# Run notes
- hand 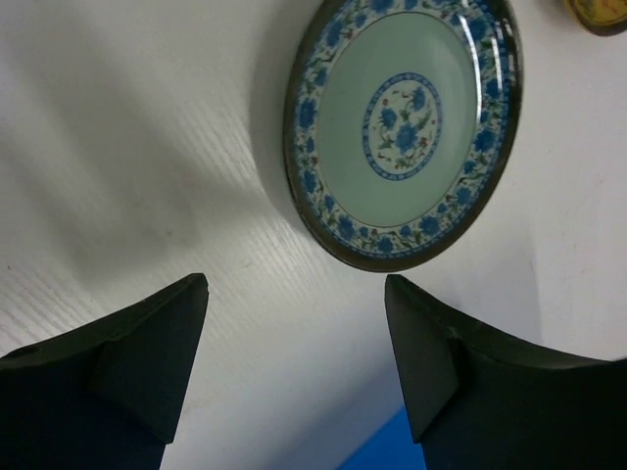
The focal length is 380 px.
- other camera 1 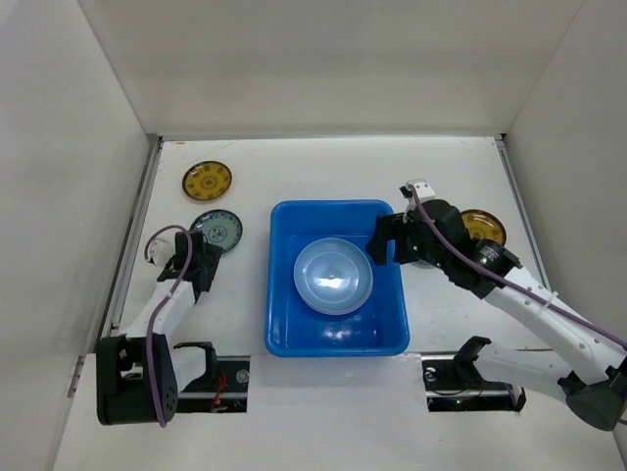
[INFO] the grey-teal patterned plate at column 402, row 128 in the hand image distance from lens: 19.6 cm.
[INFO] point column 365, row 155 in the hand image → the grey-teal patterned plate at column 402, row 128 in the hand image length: 2.5 cm.
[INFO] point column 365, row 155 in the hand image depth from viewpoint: 19.0 cm.
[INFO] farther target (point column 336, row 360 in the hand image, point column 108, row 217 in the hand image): Point column 336, row 360 in the hand image.
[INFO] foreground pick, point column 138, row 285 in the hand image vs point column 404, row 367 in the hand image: Point column 404, row 367 in the hand image.
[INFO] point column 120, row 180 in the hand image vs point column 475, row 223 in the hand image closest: Point column 120, row 180 in the hand image.
